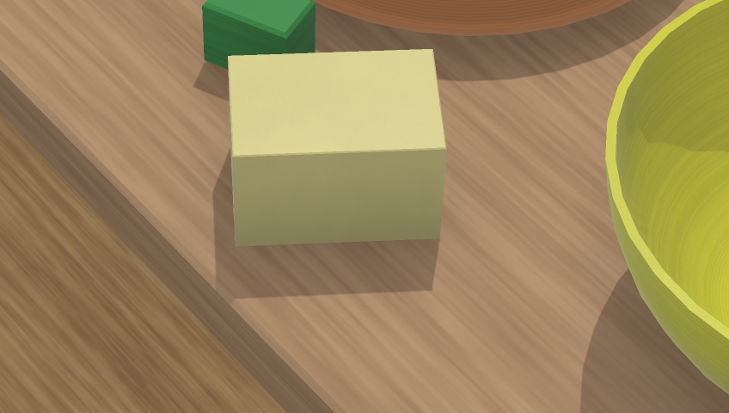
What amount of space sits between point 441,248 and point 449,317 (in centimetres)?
2.9

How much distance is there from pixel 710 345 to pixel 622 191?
7.1 centimetres

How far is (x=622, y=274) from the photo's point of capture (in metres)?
0.714

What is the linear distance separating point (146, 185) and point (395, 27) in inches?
4.17

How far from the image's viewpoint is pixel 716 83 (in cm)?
71.3

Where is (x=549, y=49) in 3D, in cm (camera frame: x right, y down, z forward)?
(6.6, -5.6, 78.3)

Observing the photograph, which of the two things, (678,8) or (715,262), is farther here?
(678,8)

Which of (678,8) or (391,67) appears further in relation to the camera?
(678,8)

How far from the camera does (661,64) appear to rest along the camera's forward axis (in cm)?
68.9

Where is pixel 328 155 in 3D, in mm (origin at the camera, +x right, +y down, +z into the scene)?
(-11, -16, 688)

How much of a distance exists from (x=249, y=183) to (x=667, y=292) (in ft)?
0.484

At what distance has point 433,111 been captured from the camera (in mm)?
700

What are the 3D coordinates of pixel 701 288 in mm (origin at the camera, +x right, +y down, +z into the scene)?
(107, 26, 698)

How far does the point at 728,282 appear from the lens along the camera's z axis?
0.705 m

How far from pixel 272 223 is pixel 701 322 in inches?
6.35

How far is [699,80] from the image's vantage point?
0.708m

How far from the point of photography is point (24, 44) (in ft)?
2.553

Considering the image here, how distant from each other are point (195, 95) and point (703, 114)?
177mm

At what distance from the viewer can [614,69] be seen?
30.61 inches

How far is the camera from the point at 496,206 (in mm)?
732

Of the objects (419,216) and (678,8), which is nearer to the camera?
(419,216)
